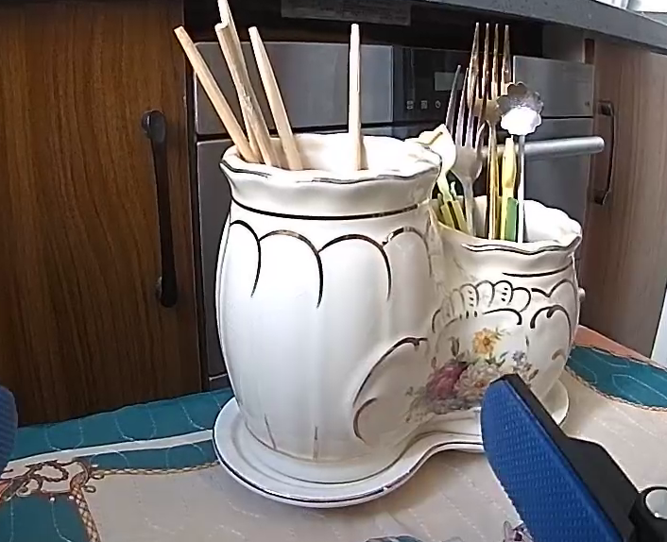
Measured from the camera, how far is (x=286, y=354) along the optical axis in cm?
20.5

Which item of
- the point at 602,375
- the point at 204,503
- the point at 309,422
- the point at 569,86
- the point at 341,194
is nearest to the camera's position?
the point at 341,194

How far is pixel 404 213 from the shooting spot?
203 millimetres

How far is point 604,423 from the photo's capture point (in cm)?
30.1

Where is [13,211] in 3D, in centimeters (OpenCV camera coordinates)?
(-22.4, -4.0, 36.4)

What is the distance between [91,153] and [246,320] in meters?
0.248

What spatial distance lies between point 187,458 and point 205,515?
0.042 meters

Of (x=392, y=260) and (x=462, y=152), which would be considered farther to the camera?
(x=462, y=152)

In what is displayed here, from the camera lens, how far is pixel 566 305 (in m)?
0.245

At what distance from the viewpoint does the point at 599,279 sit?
0.896m

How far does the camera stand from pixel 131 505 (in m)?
0.232

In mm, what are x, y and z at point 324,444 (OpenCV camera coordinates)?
(-2, 68, 223)

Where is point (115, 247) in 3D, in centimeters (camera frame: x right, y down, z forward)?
(-16.4, -1.6, 41.8)

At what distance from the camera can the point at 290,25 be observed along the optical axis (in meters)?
0.565

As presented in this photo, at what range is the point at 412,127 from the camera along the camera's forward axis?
55.8cm

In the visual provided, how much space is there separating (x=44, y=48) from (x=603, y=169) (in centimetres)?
75.5

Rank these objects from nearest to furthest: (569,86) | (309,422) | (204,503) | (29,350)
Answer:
(309,422), (204,503), (29,350), (569,86)

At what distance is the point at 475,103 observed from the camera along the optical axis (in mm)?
312

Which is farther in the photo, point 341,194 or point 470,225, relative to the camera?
point 470,225

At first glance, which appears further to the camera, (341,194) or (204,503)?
(204,503)

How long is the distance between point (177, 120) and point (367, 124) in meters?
0.184

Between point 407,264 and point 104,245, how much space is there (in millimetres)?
287

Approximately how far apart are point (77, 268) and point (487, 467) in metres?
0.314
